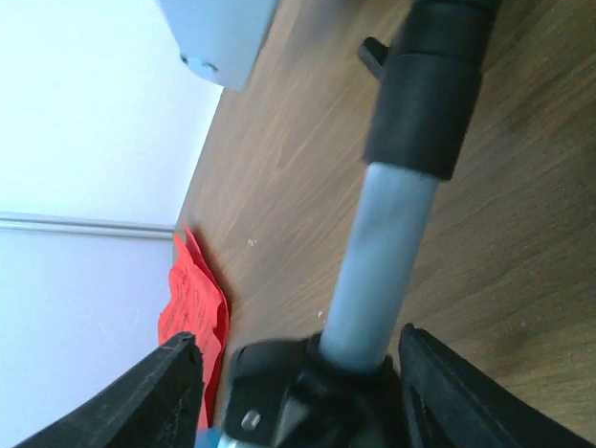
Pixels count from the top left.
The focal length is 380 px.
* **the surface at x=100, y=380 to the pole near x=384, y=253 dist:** 74.4 centimeters
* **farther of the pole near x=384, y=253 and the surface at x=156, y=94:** the surface at x=156, y=94
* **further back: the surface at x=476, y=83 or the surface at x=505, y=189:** the surface at x=505, y=189
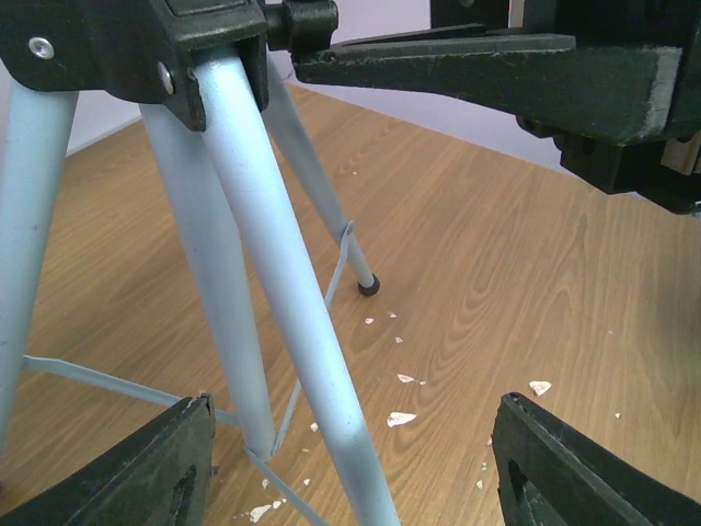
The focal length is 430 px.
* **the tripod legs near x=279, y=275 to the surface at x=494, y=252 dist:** 39.0 centimeters
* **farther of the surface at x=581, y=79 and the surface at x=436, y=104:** the surface at x=436, y=104
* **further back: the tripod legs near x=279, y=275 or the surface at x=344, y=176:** the surface at x=344, y=176
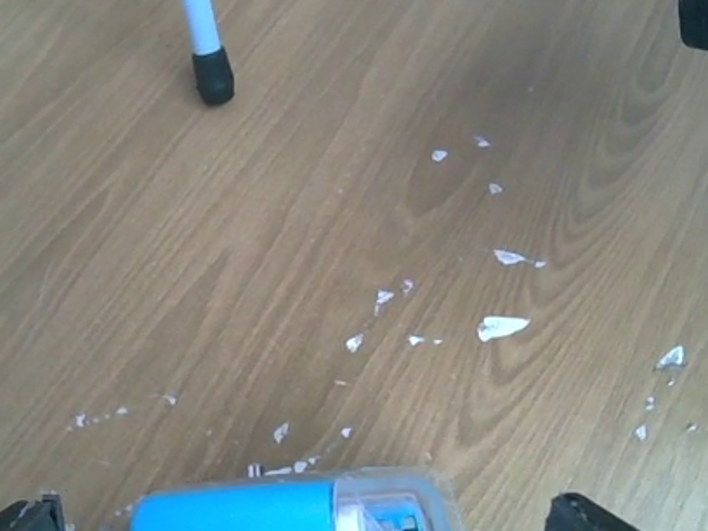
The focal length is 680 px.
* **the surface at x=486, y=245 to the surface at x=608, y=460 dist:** 10.4 centimeters
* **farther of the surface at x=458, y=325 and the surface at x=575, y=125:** the surface at x=575, y=125
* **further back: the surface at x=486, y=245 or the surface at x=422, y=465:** the surface at x=486, y=245
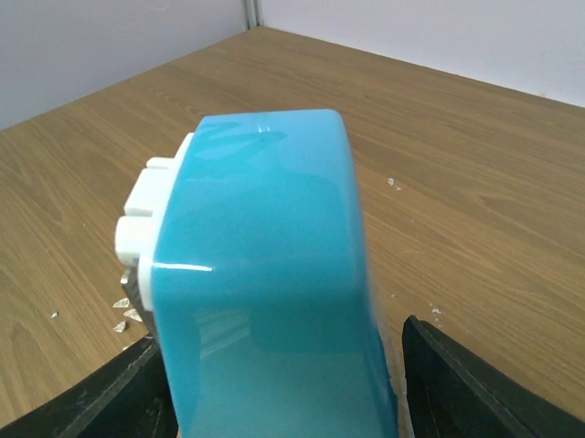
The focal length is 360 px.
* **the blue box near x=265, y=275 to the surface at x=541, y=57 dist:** 55.4 centimeters
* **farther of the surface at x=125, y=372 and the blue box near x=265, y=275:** the surface at x=125, y=372
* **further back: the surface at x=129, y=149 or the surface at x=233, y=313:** the surface at x=129, y=149
